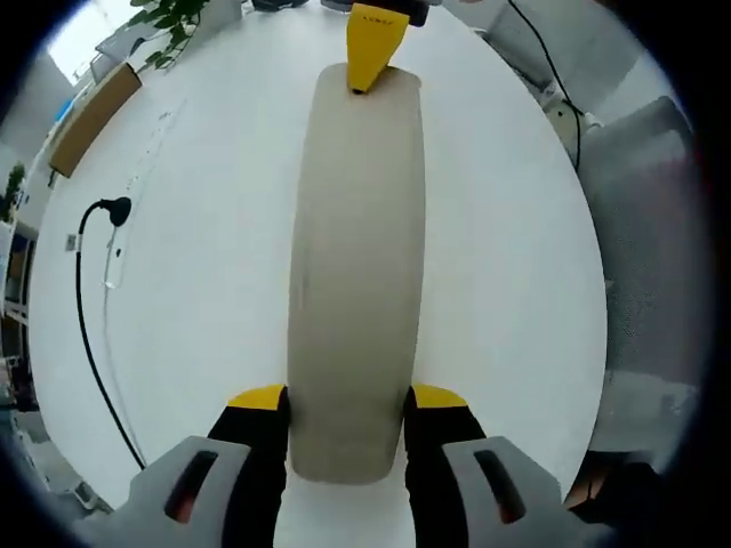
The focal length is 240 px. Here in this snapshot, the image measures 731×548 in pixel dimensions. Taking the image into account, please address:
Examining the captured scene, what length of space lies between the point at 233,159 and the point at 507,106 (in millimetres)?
364

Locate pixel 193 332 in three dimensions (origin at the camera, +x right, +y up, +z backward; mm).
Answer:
(-135, -47, -165)

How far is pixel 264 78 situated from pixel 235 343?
329 mm

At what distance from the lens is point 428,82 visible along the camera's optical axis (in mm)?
230

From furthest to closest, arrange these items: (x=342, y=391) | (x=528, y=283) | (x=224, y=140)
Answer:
(x=224, y=140)
(x=528, y=283)
(x=342, y=391)

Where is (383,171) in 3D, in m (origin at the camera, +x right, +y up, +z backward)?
(0.012, 0.047, -0.102)

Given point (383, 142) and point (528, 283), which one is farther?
point (528, 283)

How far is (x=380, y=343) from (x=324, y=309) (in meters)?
0.028

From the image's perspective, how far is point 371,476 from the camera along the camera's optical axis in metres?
0.098

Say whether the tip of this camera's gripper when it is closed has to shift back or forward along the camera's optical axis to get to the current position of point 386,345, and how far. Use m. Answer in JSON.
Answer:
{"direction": "back", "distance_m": 0.024}

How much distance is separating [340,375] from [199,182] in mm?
225

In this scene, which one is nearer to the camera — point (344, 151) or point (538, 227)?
point (344, 151)

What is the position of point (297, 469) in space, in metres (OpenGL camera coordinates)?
(-0.032, -0.105, -0.097)

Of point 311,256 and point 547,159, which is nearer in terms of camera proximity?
point 311,256

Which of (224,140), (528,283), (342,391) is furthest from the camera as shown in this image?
(224,140)

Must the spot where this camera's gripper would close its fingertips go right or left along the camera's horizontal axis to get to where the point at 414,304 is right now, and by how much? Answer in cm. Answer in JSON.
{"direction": "right", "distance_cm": 2.8}

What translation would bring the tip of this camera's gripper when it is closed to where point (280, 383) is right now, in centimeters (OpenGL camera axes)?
(-5.3, -2.8, -3.6)

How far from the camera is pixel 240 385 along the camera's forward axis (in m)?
0.158

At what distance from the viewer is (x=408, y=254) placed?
103mm

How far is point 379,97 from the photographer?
0.104m

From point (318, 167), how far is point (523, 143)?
0.281m

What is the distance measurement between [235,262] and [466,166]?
0.745 feet

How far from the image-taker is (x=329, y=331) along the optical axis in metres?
0.099

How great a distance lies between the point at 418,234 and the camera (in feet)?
0.347

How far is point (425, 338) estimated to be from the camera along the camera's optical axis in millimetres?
169

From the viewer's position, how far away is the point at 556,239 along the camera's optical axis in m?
0.190

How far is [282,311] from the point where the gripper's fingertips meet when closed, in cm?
7.4
